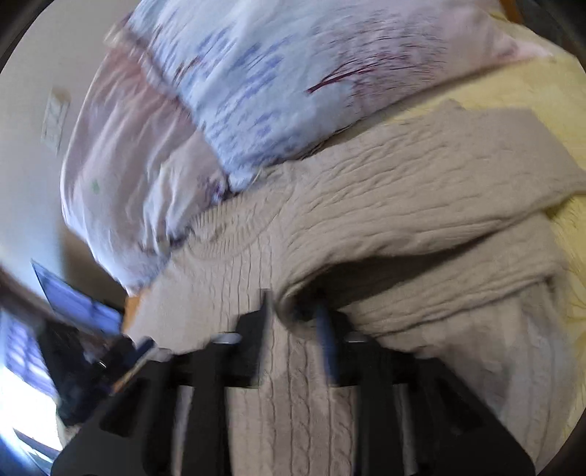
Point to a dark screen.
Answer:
(73, 304)

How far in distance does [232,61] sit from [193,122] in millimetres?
128

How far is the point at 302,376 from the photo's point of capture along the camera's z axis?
4.98 inches

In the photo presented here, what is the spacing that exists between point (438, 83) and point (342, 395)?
10.89 inches

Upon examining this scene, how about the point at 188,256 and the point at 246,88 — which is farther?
the point at 188,256

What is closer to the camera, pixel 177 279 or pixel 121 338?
pixel 121 338

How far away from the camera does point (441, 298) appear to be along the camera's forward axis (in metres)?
0.09

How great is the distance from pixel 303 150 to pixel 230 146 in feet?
0.27

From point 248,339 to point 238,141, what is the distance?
0.21 m

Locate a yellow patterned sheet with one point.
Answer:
(512, 84)

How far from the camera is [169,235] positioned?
1.168ft

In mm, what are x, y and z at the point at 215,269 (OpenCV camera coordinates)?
(-93, 38, 259)

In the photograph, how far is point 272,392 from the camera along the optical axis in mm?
132

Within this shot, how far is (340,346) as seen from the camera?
0.07m

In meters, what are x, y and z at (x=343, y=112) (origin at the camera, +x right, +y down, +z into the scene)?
(0.049, -0.121, 0.190)

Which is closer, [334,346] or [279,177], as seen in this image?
[334,346]

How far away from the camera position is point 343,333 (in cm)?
8.1

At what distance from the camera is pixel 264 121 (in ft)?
0.68

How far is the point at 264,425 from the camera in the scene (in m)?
0.12
